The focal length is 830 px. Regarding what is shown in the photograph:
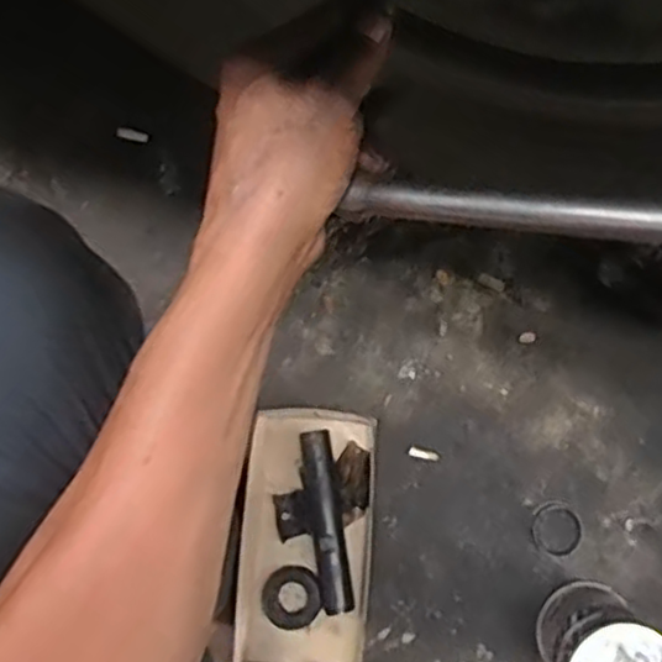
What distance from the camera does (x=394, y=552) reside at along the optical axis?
2.471 feet

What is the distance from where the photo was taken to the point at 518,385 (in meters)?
0.76

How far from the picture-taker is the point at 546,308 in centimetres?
76.1

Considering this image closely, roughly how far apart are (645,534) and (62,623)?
1.842 feet

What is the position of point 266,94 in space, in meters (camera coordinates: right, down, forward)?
(-0.026, -0.098, 0.343)

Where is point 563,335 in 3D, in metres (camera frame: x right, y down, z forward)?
(0.218, 0.004, 0.757)

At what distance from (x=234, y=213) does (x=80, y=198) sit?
1.723 ft

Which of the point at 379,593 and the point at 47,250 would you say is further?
the point at 379,593

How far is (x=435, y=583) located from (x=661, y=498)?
0.717 feet

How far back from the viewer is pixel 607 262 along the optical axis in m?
0.74

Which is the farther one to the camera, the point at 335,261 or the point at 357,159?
the point at 335,261

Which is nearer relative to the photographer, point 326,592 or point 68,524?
point 68,524

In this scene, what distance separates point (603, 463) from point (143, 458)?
52.0 cm

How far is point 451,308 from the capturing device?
0.77m

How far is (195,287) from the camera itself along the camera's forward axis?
13.38 inches

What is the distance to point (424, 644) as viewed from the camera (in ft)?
2.45

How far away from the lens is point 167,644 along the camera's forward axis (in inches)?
13.58

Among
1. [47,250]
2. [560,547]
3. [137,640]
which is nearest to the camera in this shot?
[137,640]

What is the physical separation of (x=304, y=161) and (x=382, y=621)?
1.701 ft

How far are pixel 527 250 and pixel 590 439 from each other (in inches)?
7.25

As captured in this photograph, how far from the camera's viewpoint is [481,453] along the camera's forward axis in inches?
29.96

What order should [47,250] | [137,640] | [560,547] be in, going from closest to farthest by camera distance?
[137,640] → [47,250] → [560,547]

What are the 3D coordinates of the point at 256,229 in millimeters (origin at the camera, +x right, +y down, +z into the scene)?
(-29, -41, 334)
